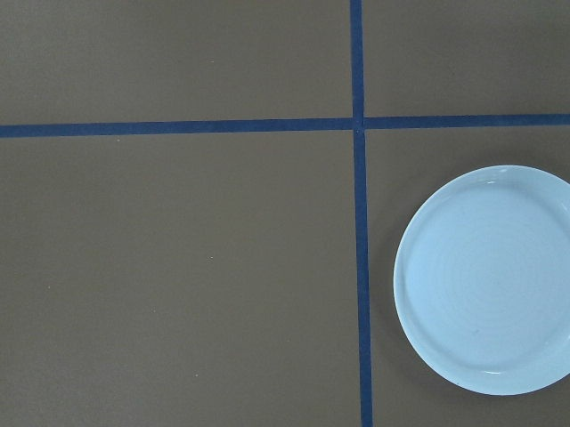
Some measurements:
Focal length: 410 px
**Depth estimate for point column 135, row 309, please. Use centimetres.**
roughly 34.8 cm

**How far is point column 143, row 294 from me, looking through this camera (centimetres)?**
roughly 34.7 cm

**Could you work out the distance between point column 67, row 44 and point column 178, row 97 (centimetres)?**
roughly 10.8 cm

